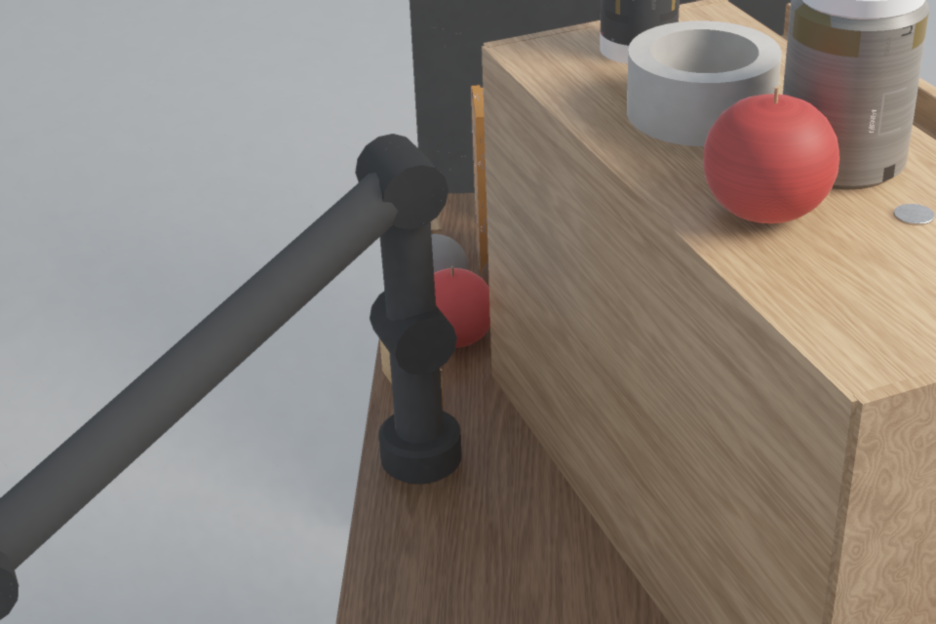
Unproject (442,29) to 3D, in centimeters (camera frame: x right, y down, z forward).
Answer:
(-3.4, -36.6, 192.0)

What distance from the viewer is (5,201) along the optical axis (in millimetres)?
3569

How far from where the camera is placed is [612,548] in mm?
1164

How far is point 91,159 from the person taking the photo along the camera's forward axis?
12.259ft

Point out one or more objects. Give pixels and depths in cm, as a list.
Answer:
- coin (914, 214): 93.4 cm

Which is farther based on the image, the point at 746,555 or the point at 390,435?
the point at 390,435

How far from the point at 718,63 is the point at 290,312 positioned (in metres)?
0.361

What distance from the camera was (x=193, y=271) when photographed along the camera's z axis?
3.272 metres

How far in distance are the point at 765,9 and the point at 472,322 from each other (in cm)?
76.0

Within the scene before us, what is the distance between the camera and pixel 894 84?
924 mm

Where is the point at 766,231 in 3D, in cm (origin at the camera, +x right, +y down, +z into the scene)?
(18.7, -5.0, 92.7)

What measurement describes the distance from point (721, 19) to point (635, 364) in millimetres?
334

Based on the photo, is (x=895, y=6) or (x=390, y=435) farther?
(x=390, y=435)

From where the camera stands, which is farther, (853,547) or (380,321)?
(380,321)

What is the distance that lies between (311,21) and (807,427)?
3778 mm

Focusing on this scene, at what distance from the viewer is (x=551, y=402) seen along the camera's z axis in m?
1.224

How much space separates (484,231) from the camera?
1.462 meters

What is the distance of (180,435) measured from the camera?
9.139 feet
